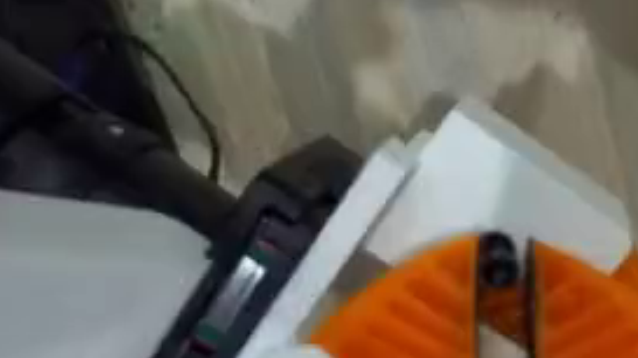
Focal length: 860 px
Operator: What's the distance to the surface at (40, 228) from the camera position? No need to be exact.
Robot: around 17cm
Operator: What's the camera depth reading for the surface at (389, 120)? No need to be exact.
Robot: around 38cm
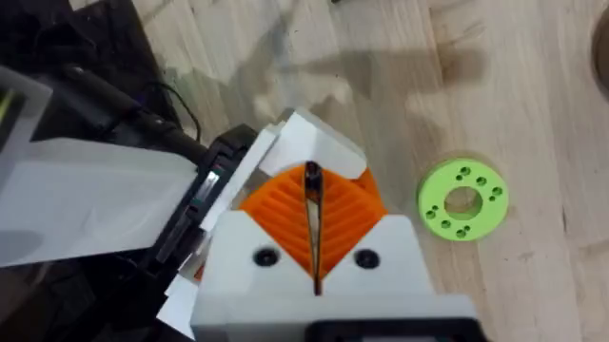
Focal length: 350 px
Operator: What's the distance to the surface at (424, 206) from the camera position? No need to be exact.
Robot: around 36cm
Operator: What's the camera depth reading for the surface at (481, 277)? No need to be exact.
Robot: around 40cm
